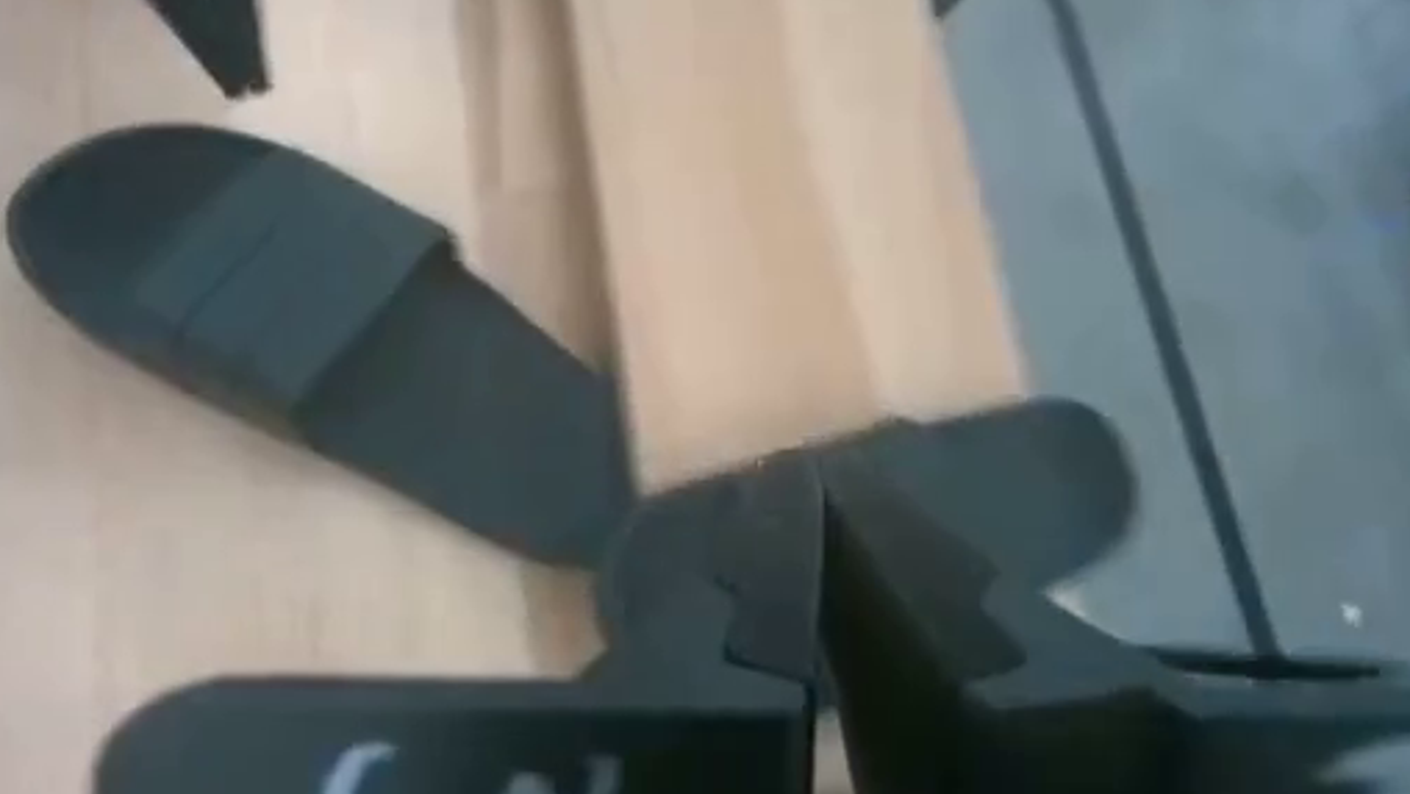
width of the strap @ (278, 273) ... 79 mm.
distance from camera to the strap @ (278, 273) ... 286 mm.
